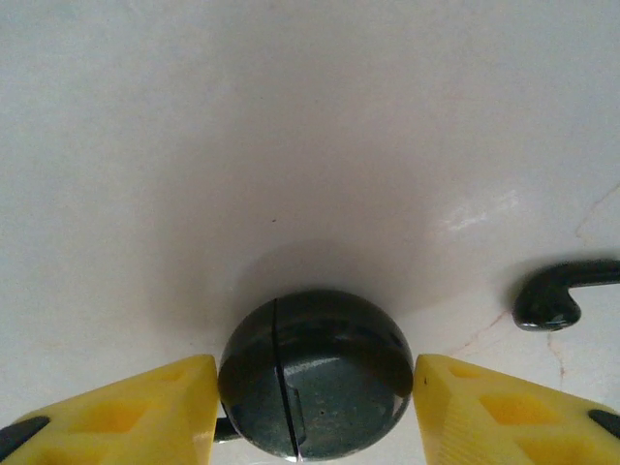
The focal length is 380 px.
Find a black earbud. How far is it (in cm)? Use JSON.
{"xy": [545, 307], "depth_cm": 9.7}
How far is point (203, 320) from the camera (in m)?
0.102
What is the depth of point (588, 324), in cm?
11.2
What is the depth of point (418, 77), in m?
0.079
